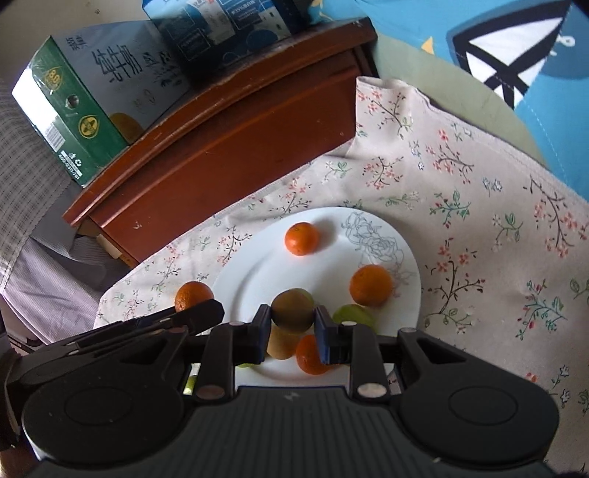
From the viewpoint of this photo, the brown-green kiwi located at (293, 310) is 14 cm away.
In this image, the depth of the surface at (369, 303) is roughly 19 cm.
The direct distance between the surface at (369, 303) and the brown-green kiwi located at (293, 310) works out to 8 cm.
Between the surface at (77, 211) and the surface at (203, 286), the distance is 29 cm.
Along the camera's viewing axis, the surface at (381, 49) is 24 cm out.
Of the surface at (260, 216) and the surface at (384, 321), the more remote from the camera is the surface at (260, 216).
